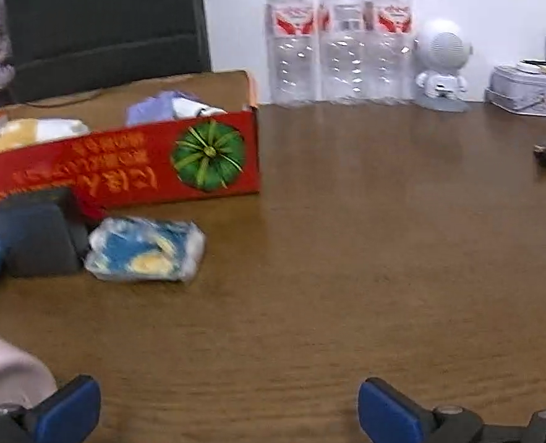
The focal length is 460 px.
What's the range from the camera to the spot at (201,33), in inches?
21.1 inches.
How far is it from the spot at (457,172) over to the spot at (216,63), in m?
0.392 meters.
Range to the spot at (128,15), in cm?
49.7 centimeters.
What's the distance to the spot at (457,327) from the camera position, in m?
0.224 meters.
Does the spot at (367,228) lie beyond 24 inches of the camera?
No.
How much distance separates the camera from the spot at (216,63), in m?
0.644 meters.
